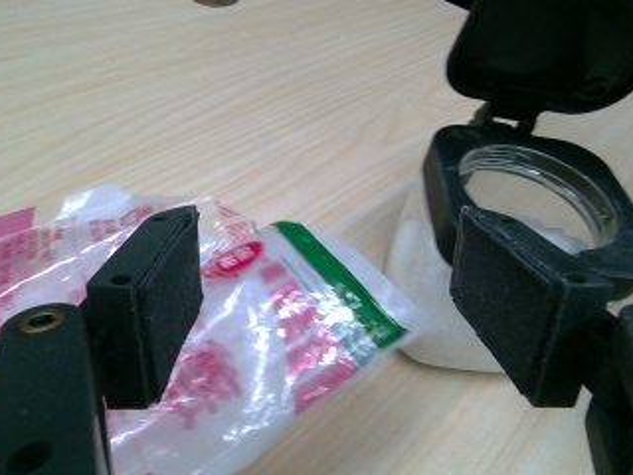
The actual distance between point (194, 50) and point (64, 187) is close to 18.7 centimeters.
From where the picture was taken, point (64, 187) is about 23.8 centimeters away.
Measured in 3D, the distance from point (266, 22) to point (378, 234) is 28.5 centimeters.
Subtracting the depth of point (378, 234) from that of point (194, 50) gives 11.5 centimeters.
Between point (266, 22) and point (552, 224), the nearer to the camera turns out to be point (552, 224).
